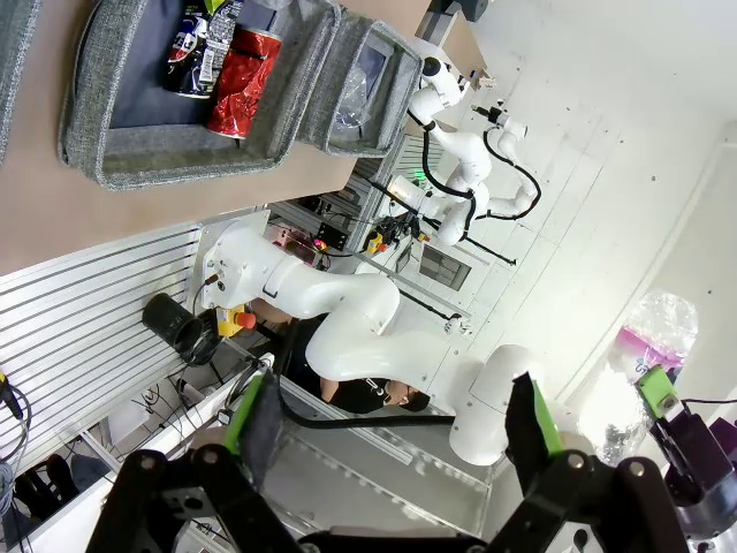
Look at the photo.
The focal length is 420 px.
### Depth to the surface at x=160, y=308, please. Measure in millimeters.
Close to 754 mm.

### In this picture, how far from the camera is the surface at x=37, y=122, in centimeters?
Depth: 24.5 cm.

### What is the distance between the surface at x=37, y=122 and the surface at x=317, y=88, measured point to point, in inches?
Estimated: 15.8 in.

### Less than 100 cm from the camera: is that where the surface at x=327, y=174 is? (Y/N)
Y

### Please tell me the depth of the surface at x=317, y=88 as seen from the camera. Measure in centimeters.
Depth: 56.1 cm.

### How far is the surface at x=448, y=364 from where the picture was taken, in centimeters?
Looks like 74.6 cm.

